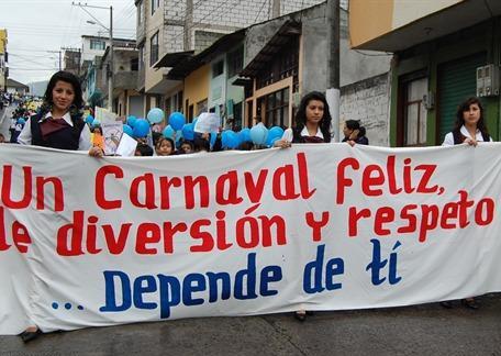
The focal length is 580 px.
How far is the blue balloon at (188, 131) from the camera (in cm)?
1089.8
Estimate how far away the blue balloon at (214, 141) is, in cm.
1099.2
